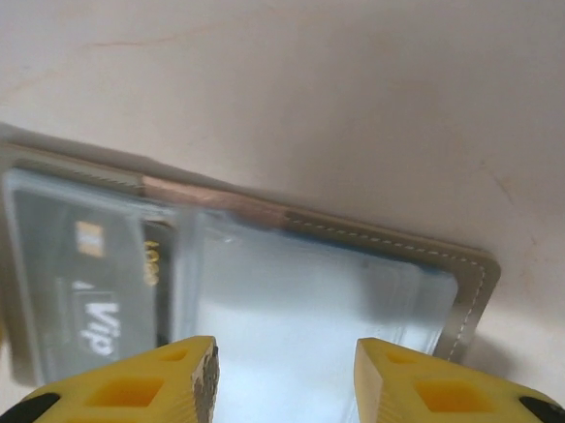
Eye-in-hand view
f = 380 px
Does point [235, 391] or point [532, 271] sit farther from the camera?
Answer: point [235, 391]
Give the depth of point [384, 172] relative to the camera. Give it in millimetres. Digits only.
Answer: 98
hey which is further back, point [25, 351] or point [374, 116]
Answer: point [25, 351]
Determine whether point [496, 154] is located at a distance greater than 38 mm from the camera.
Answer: Yes
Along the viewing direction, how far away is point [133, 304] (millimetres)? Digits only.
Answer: 119
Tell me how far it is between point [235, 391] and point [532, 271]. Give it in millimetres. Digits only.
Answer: 95
